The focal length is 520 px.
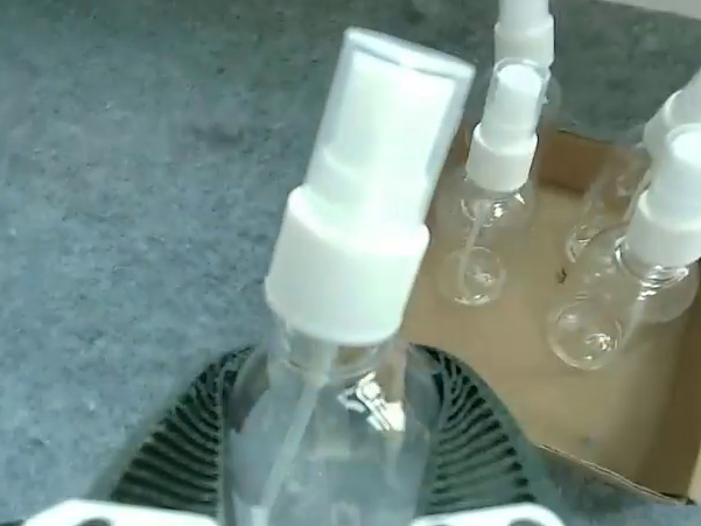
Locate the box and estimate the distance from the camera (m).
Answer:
(530, 386), 0.262 m

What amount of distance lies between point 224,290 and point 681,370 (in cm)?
24.2

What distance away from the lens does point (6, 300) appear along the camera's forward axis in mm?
326

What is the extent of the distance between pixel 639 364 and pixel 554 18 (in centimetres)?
23.9

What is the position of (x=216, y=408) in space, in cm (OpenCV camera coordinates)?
(-2.4, 2.6, 9.3)

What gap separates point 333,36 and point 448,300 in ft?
0.71

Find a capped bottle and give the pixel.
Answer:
[343, 281]

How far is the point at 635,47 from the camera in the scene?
1.115ft

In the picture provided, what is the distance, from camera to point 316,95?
14.17 inches

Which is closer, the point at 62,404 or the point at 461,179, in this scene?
the point at 461,179

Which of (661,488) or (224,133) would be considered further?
(224,133)

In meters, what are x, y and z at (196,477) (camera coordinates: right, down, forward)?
(-0.024, 0.033, 0.082)

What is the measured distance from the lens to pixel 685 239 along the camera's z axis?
0.527 ft

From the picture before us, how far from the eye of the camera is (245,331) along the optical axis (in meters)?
0.30

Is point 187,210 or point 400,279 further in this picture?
point 187,210

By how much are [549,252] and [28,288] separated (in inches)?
12.26

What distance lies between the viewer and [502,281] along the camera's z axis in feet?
0.94

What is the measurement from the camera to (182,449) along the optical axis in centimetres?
8.5

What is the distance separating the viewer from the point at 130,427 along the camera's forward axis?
11.13 inches
